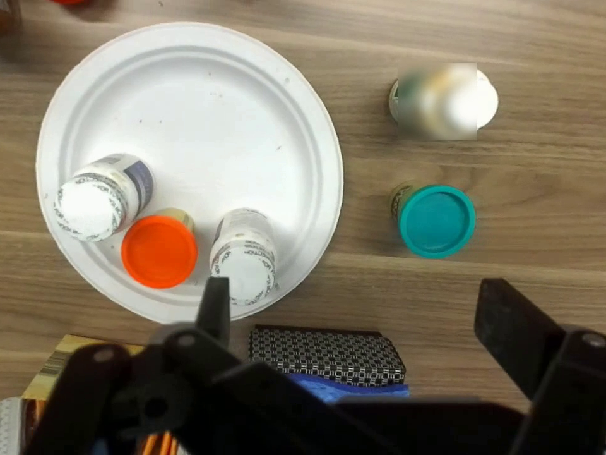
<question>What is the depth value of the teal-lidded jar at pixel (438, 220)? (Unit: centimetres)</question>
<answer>~32.3 centimetres</answer>
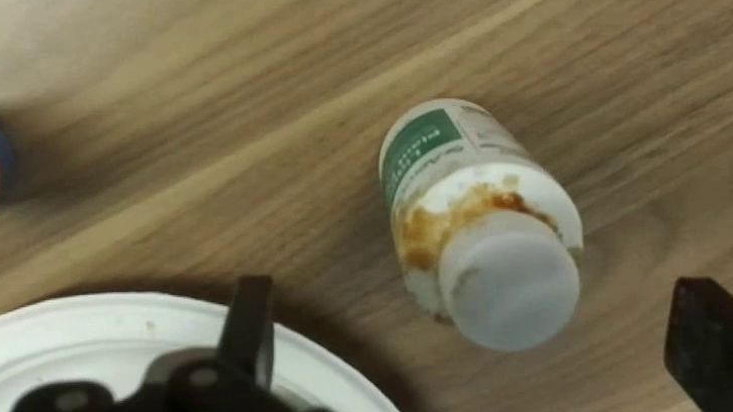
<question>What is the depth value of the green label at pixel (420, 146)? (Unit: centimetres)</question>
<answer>~19.4 centimetres</answer>
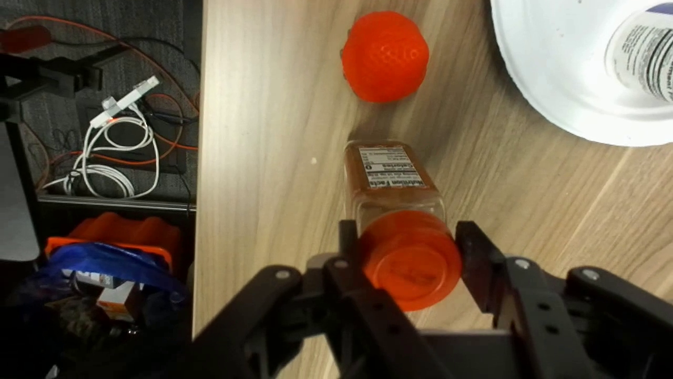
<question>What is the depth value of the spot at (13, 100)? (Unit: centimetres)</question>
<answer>~30.6 centimetres</answer>
